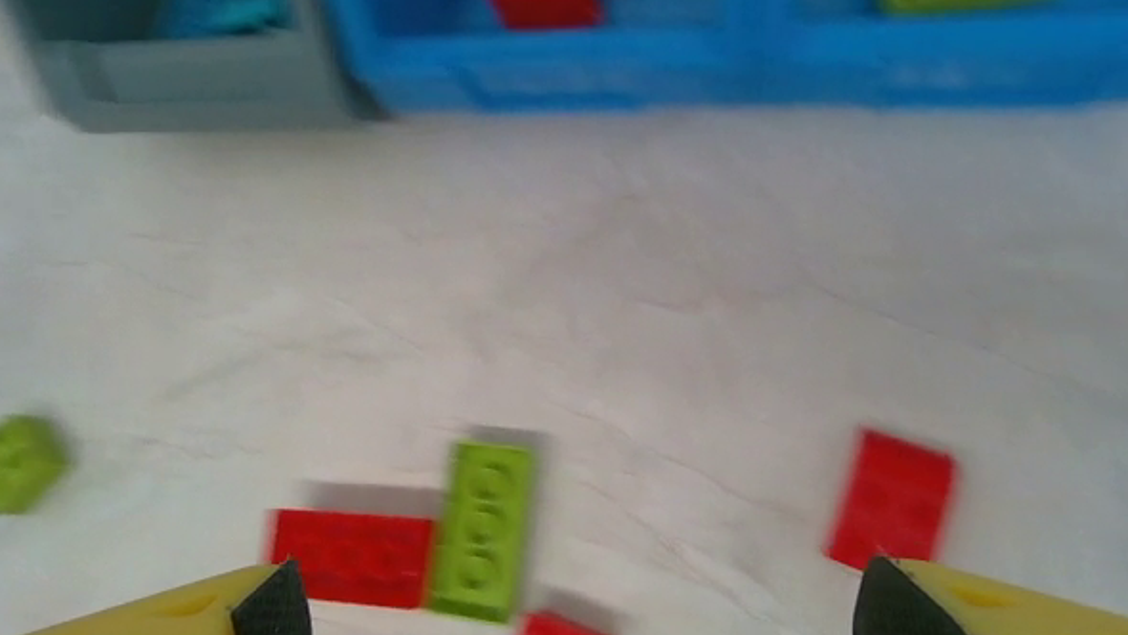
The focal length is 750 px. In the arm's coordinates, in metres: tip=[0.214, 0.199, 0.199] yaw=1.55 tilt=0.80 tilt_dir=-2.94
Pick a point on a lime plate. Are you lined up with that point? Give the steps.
Lime plate: pixel (484, 526)
Going straight down, the gripper lands at: (696, 579)
Error right in the picture: about -0.076 m
Error up in the picture: about 0.019 m
Picture right, in the arm's axes = (cos(yaw), sin(yaw)) = (cos(1.55), sin(1.55)) = (0.021, 1.000)
Picture up, in the arm's axes = (-sin(yaw), cos(yaw)) = (-1.000, 0.021)
Move = error right * picture right + error up * picture up = -0.076 * (0.021, 1.000) + 0.019 * (-1.000, 0.021) = (-0.021, -0.076) m
New position = tip + move = (0.214, 0.199) + (-0.021, -0.076) = (0.193, 0.123) m
Distance to move = sqrt((-0.021)^2 + (-0.076)^2) = 0.079 m
Lined up (within 0.02 m)? 0.079 >= 0.02, so no
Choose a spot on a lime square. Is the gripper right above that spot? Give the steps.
Lime square: pixel (14, 459)
Going straight down, the gripper lands at: (696, 579)
Error right in the picture: about -0.293 m
Error up in the picture: about 0.051 m
Picture right, in the arm's axes = (cos(yaw), sin(yaw)) = (cos(1.55), sin(1.55)) = (0.021, 1.000)
Picture up, in the arm's axes = (-sin(yaw), cos(yaw)) = (-1.000, 0.021)
Move = error right * picture right + error up * picture up = -0.293 * (0.021, 1.000) + 0.051 * (-1.000, 0.021) = (-0.057, -0.292) m
New position = tip + move = (0.214, 0.199) + (-0.057, -0.292) = (0.157, -0.093) m
Distance to move = sqrt((-0.057)^2 + (-0.292)^2) = 0.298 m
Lined up (within 0.02 m)? 0.298 >= 0.02, so no
